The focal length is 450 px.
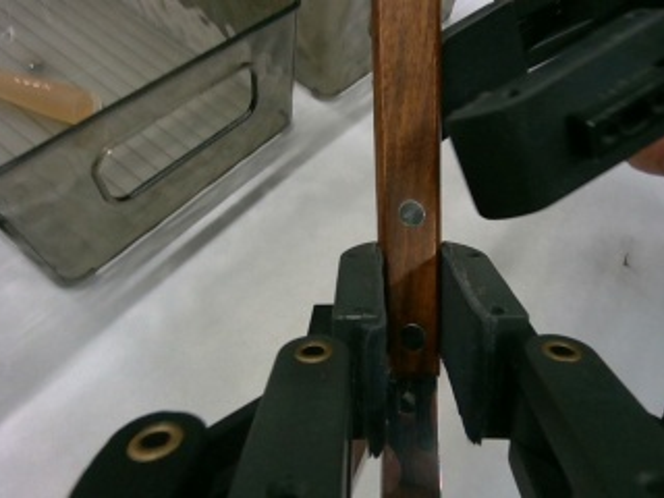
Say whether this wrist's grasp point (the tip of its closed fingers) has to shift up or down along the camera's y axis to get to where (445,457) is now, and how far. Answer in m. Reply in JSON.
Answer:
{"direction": "down", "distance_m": 0.079}

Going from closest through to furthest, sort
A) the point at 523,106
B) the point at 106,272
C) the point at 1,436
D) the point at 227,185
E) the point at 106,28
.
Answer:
the point at 523,106 < the point at 1,436 < the point at 106,272 < the point at 227,185 < the point at 106,28

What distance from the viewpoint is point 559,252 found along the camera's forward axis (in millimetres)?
243

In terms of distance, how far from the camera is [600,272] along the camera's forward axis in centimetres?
23.8

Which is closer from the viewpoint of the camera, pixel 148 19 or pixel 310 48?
pixel 310 48

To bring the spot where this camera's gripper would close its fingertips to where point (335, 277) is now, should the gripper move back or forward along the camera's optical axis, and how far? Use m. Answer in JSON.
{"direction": "forward", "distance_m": 0.110}

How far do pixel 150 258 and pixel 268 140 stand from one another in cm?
9.1

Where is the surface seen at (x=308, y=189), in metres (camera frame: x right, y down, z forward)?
(-0.012, -0.032, 0.248)

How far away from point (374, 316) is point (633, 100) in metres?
0.059

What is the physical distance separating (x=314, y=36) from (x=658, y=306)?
242 mm

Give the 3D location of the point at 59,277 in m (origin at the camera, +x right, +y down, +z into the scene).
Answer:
(-0.120, 0.012, 0.209)

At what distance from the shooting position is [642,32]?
0.235ft

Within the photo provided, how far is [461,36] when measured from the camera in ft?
0.379

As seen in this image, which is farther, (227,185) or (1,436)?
(227,185)

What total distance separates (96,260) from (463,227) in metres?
0.181

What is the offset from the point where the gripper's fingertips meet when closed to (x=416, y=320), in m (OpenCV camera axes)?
(-0.003, 0.007, -0.023)

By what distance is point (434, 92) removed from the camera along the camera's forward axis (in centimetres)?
8.6

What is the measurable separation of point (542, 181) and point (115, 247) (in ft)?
0.620

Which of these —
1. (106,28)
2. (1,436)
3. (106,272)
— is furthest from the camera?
(106,28)

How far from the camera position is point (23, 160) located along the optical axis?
0.488 ft

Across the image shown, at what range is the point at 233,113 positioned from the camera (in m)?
0.267

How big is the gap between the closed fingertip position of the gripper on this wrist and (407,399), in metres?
0.033

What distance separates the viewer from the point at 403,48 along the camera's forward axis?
0.283 feet

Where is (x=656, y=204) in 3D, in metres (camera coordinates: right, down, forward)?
(0.208, -0.029, 0.268)

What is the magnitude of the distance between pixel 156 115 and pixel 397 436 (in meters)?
0.151

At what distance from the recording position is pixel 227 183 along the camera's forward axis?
0.802 ft

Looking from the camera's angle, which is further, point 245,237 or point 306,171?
point 306,171
